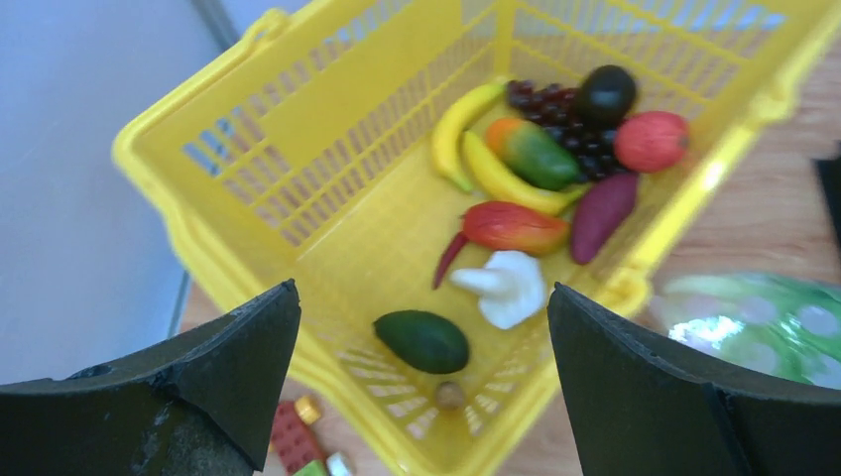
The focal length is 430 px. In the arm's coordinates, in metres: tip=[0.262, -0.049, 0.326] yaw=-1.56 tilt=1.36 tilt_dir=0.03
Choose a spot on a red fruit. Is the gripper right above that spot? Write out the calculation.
Red fruit: at (653, 136)
Spot straight below the gripper: (450, 395)
Error right in the image: about 0.214 m
Error up in the image: about 0.244 m
Image right, in the arm's axes = (cos(yaw), sin(yaw)) = (cos(-1.56), sin(-1.56)) = (0.011, -1.000)
Image up, in the arm's axes = (-sin(yaw), cos(yaw)) = (1.000, 0.011)
Move = error right * image right + error up * image up = 0.214 * (0.011, -1.000) + 0.244 * (1.000, 0.011) = (0.246, -0.211) m
New position = tip + move = (0.262, -0.049) + (0.246, -0.211) = (0.508, -0.260) m
Length of the move = sqrt(0.246^2 + (-0.211)^2) = 0.324 m
Lined up (within 0.02 m)? 0.324 >= 0.02, so no
